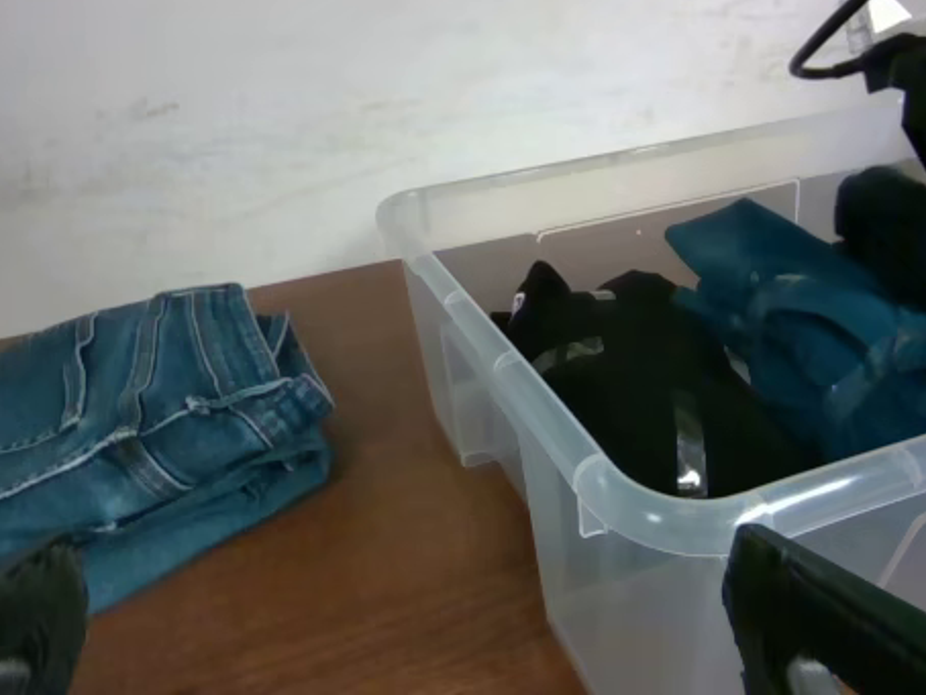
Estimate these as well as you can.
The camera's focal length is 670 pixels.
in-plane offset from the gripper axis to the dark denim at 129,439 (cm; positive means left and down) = (14, 12)
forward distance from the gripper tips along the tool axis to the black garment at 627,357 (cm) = 22
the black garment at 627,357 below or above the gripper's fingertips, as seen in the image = above
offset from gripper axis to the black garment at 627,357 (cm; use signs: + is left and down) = (-11, 9)
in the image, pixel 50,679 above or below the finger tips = below
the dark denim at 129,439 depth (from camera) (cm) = 33
